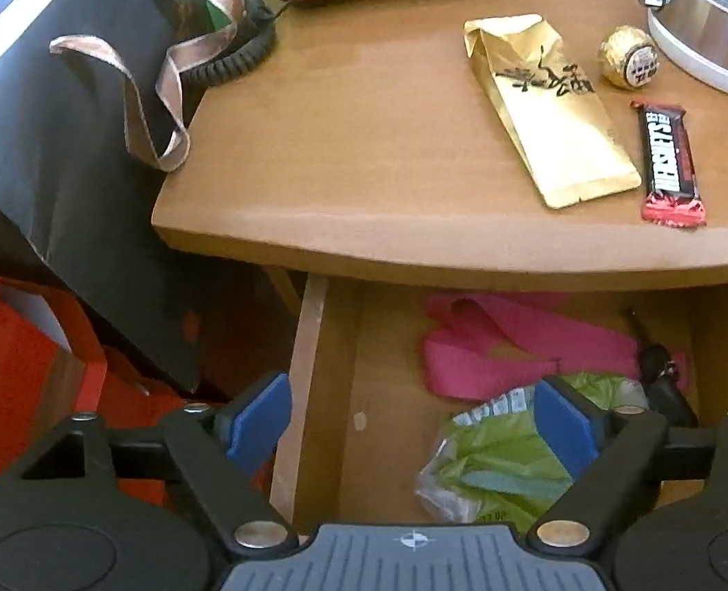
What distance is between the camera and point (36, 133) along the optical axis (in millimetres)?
220

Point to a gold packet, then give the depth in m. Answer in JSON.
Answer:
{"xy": [554, 109], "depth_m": 0.275}

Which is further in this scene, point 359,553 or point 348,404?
point 348,404

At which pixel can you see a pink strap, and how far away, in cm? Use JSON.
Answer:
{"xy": [498, 351], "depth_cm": 41.3}

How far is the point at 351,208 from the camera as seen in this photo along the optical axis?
0.290m

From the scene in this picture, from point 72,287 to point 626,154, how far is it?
325 millimetres

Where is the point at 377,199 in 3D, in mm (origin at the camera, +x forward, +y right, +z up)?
(290, 7, 54)

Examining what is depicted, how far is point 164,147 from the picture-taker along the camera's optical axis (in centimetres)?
31.9

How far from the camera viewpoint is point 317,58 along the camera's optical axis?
0.356m

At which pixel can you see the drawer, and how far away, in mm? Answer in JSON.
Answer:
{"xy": [317, 382], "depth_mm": 330}

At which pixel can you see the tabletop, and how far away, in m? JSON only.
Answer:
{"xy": [356, 142], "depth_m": 0.312}

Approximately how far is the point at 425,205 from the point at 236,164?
126mm

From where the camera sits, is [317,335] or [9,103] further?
[317,335]

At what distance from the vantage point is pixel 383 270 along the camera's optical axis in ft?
0.933

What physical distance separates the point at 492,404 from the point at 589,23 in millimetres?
308

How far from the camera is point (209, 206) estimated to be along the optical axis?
30.8 centimetres

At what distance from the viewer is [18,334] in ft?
0.852

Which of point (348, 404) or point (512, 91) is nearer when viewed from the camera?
point (512, 91)

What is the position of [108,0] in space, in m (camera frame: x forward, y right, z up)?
(0.249, -0.159, 0.175)

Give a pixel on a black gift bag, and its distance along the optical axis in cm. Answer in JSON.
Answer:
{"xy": [45, 102], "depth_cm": 22.1}

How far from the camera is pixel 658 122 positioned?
0.261 m

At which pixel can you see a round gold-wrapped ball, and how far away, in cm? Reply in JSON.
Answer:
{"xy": [629, 53], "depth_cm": 26.1}

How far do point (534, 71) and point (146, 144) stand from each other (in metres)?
0.240
